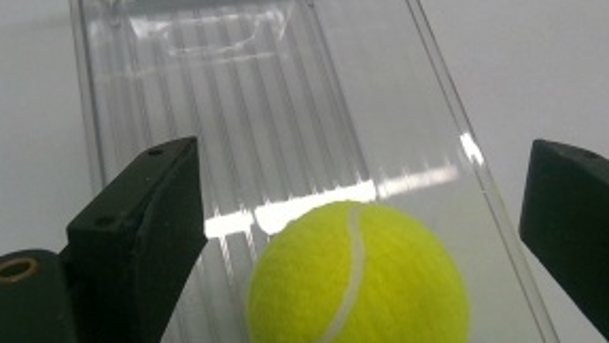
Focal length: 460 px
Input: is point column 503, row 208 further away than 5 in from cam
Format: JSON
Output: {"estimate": true}
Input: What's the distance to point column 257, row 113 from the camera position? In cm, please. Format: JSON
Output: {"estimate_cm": 20.8}
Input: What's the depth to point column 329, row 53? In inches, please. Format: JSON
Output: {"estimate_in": 8.8}
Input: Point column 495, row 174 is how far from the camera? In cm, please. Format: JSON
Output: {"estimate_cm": 21.4}
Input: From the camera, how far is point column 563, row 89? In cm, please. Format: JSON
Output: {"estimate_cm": 23.8}
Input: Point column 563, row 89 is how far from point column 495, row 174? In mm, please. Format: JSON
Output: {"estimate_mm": 69}
